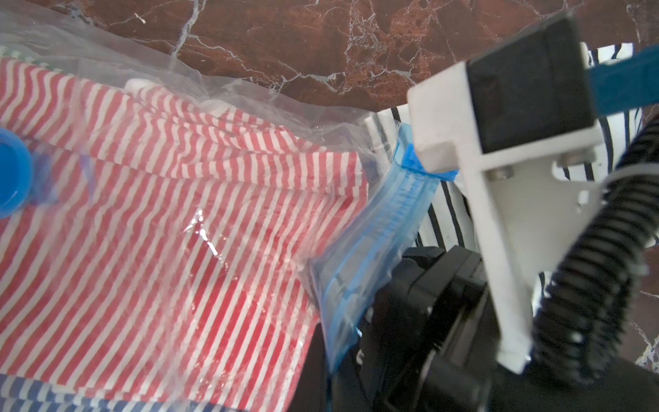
In the real scene, the spot at pixel [411, 341] and the spot at pixel [140, 228] are separated by 17.7 centimeters, point to point.
Taking depth into account, the spot at pixel [71, 27] and the spot at pixel [515, 239] are 33.6 centimeters apart.
In this image, the depth of the spot at pixel [71, 27] is roughly 19.3 centimeters.
The spot at pixel [314, 72] is at a depth of 22.4 centimeters.
The camera is separated from the spot at pixel [140, 228] by 15.7 centimeters.
A straight line from the spot at pixel [314, 72] to the spot at pixel [489, 79] would be 18.6 centimeters long.
The spot at pixel [453, 355] appears at a camera distance of 6.4 centimeters.
The distance between the camera and the spot at pixel [515, 239] comes out to 7.8 centimeters.
